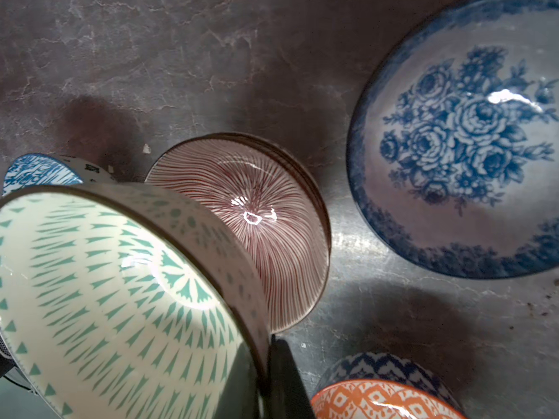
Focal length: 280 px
Is it pixel column 129, row 267 or the pink bowl at pixel column 255, row 229 that's closer to the camera?
Answer:
Pixel column 129, row 267
Is it the rose bowl at pixel column 507, row 129 or pixel column 110, row 227 that's closer to the camera?
Answer:
Pixel column 110, row 227
Is it pixel column 365, row 296 or pixel column 436, row 227 that's closer to the camera?
Answer:
Pixel column 436, row 227
Is it pixel column 59, row 90 or pixel column 382, row 69 that's closer to the camera?
Answer:
Pixel column 382, row 69
Distance, the rose bowl at pixel column 507, row 129 to the pink bowl at pixel column 255, row 229?
Answer:
157 mm
depth of pixel column 152, row 138
Answer:
229 mm
In the actual world, pixel column 436, row 227 is how far from pixel column 382, row 69?
Answer:
92 mm
Measure the straight-line distance from pixel column 129, row 267 to pixel column 110, row 227.
Answer:
26 mm
